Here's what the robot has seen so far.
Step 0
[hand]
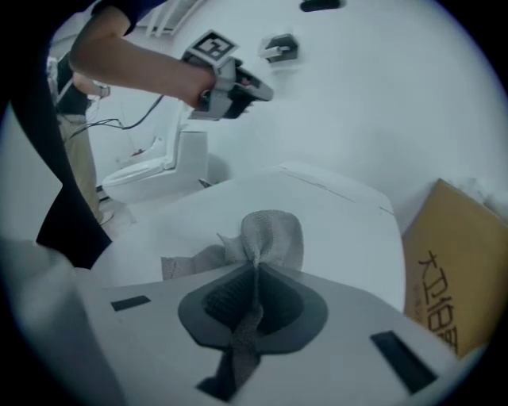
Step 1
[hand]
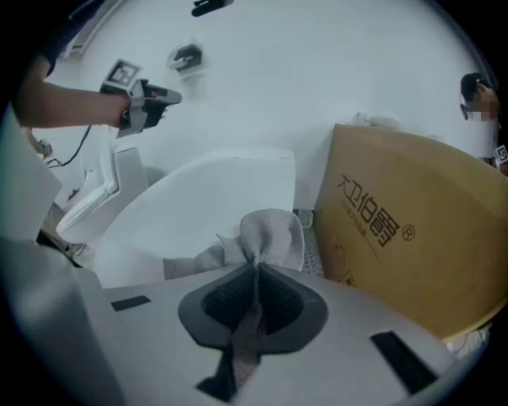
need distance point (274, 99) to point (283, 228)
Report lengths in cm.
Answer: 69.7
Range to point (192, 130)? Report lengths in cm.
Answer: 66.5
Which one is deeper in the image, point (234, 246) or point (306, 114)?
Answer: point (306, 114)
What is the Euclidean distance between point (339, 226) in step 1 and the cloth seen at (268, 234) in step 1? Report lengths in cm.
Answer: 48.4
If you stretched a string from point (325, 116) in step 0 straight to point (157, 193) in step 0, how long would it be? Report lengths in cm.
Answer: 103.6
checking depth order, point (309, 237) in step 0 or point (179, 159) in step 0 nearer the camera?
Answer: point (309, 237) in step 0
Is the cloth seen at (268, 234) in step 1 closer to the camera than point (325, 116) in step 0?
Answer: yes
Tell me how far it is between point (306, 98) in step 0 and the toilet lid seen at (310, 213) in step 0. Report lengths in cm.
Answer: 58.0
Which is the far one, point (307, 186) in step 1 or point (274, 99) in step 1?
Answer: point (307, 186) in step 1
